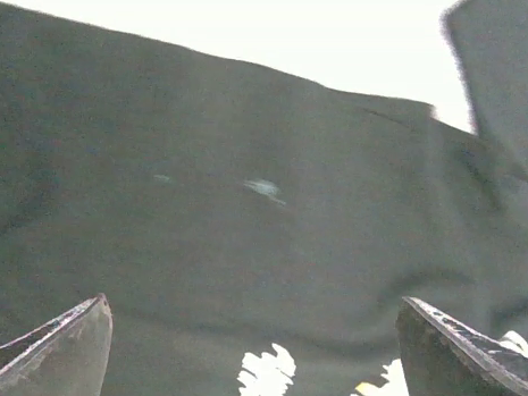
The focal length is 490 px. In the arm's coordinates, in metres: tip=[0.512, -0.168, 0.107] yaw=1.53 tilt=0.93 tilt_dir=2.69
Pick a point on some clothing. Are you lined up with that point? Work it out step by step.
Clothing: at (119, 165)
Going straight down, the gripper lands at: (160, 279)
Gap right in the image ≈ -0.018 m
Gap up in the image ≈ 0.052 m
Image right, in the arm's axes = (cos(yaw), sin(yaw)) = (cos(1.53), sin(1.53)) = (0.041, 0.999)
Image up, in the arm's axes = (-sin(yaw), cos(yaw)) = (-0.999, 0.041)
Move = gap right × image right + gap up × image up = -0.018 × (0.041, 0.999) + 0.052 × (-0.999, 0.041) = (-0.053, -0.016) m
Target = tip + move = (0.512, -0.168) + (-0.053, -0.016) = (0.459, -0.184) m
Length of the move = √((-0.053)² + (-0.016)²) = 0.055 m
Lined up (within 0.02 m)? 0.055 ≥ 0.02, so no
